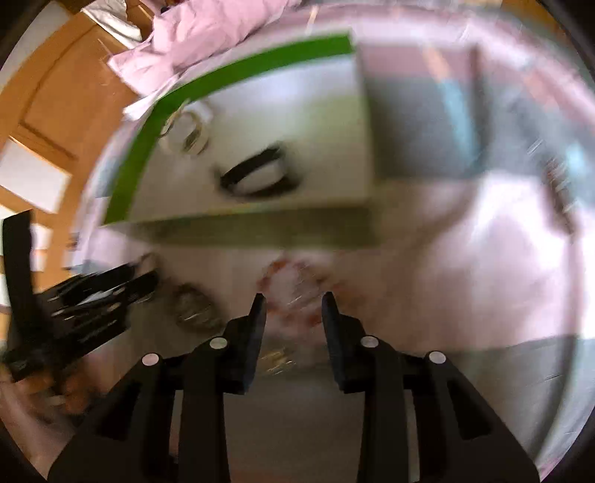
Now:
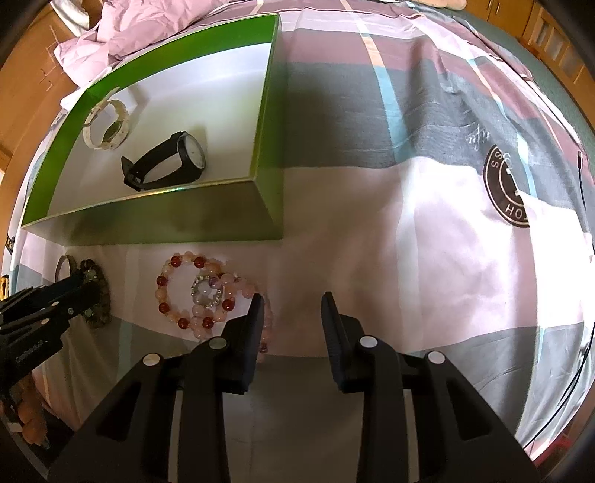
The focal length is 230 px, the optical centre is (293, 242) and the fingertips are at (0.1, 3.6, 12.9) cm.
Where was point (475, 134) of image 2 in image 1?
[533, 148]
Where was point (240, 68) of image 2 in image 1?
[314, 81]
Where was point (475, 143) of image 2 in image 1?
[535, 157]
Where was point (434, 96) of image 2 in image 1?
[497, 113]
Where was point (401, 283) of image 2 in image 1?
[473, 290]
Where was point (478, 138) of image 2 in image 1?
[537, 152]
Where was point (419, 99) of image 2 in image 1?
[484, 115]
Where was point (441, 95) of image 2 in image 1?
[502, 109]
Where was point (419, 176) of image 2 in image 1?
[488, 192]
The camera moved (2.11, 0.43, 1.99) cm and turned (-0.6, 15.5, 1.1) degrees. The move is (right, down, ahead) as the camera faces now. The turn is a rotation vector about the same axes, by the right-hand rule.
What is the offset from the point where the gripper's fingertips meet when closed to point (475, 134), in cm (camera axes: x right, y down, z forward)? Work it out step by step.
In image 1: (533, 148)
Lens distortion: too large to triangulate
Depth ≈ 14.7 cm
Right of the camera ≈ 17.0 cm
Down from the camera ≈ -10.1 cm
Offset = (right, down, depth) − fingertips = (17.0, -10.1, 14.7) − (0.1, 3.6, 12.9) = (16.9, -13.7, 1.8) cm
Between the fingers? no
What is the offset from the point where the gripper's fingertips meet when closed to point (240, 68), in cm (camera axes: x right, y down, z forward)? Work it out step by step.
In image 1: (314, 81)
Lens distortion: too large to triangulate
Depth ≈ 19.4 cm
Right of the camera ≈ -5.9 cm
Down from the camera ≈ -19.2 cm
Offset = (right, down, depth) − fingertips = (-5.9, -19.2, 19.4) − (0.1, 3.6, 12.9) = (-6.0, -22.8, 6.5) cm
Between the fingers? no
